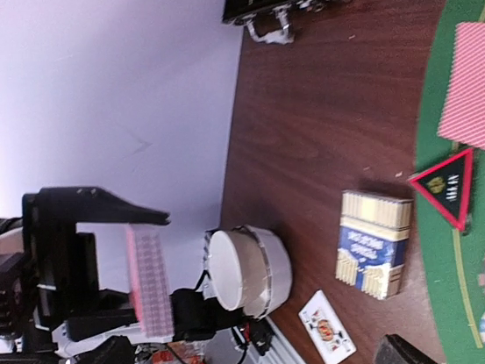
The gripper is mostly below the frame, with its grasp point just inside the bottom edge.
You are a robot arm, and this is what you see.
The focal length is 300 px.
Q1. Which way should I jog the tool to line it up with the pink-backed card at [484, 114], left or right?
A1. Right

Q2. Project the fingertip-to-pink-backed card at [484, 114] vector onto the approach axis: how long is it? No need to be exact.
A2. 10 cm

